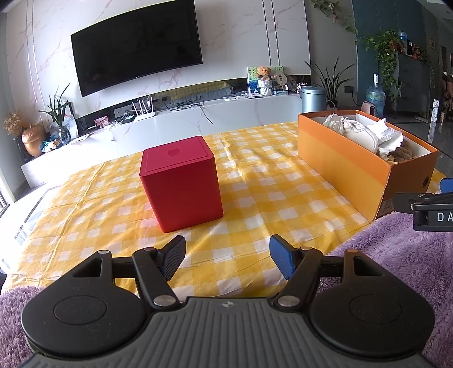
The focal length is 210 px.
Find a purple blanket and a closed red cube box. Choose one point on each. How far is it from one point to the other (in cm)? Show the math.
Purple blanket: at (396, 255), depth ≈ 17.3 cm
Closed red cube box: at (181, 183), depth ≈ 31.7 cm
Difference across the image ≈ 27.3 cm
Depth difference = 31.7 - 17.3 = 14.4 cm
Straight-line distance = √(difference across the image² + depth difference²) = √(27.3² + 14.4²) = 30.9 cm
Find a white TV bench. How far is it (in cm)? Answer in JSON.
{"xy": [184, 115], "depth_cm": 177.5}
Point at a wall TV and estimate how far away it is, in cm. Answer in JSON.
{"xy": [136, 45], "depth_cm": 142.9}
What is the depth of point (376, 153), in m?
0.342
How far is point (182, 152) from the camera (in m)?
0.342
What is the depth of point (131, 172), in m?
0.574
